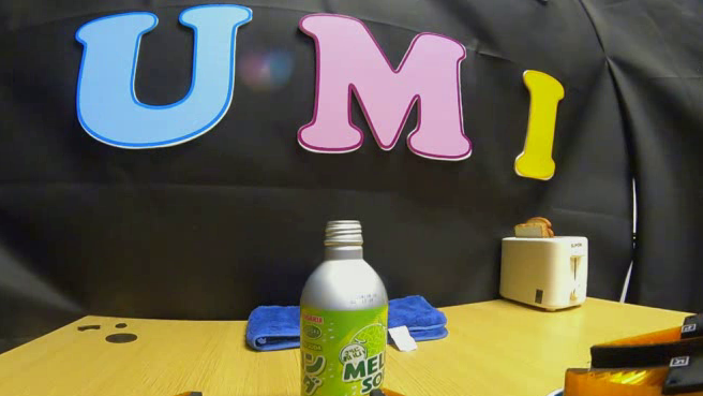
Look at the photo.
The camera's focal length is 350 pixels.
Q: For this image, determine the depth of pixel 262,258.
A: 20.6in
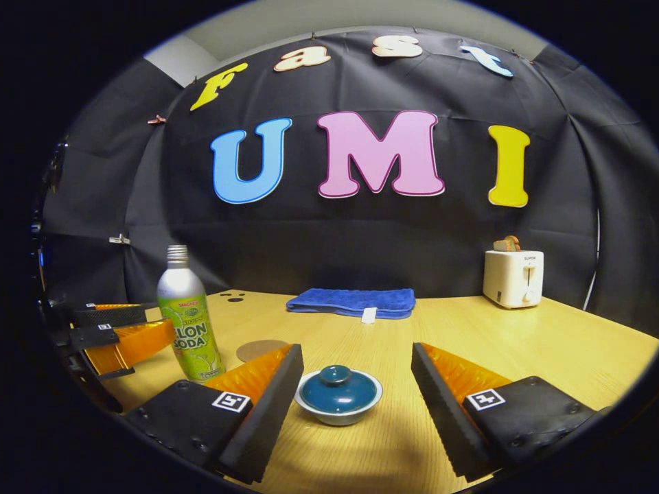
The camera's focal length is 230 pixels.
Q: For this image, determine the depth of the white toaster near 513,277.
A: 15.6in
